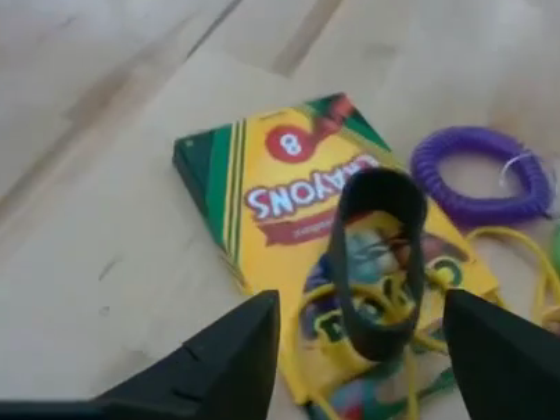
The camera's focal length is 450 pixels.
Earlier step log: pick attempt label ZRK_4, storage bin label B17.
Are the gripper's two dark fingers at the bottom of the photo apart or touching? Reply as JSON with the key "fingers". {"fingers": "apart"}
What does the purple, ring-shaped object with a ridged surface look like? It looks like a coiled, stretchy wristband or keyring.
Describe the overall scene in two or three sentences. A yellow and green crayon box lies on a pale wooden surface, with a dark loop and yellow cord over it. A purple coiled ring sits to the right, next to something green at the edge of the view. Two dark gripper fingers reach in from the bottom.
The yellow-and-green crayon box @ (279, 194) right of the gripper? Write 1 for yes and 0 for no. 0
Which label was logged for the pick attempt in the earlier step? The pick attempt was labelled ZRK_4.
